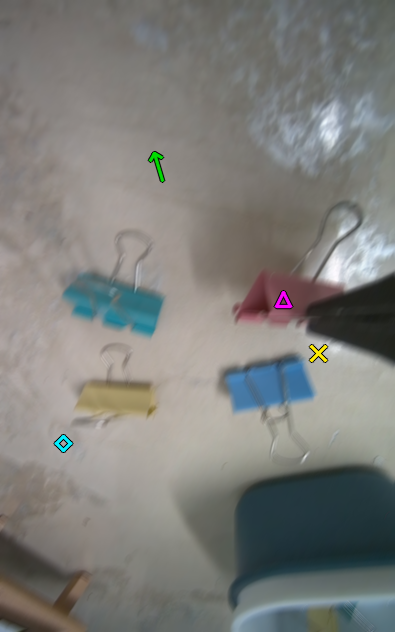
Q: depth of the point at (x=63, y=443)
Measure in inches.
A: 8 inches.
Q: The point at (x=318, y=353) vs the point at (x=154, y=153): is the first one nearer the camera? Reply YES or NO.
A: NO.
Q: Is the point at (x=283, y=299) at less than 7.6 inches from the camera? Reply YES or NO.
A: YES.
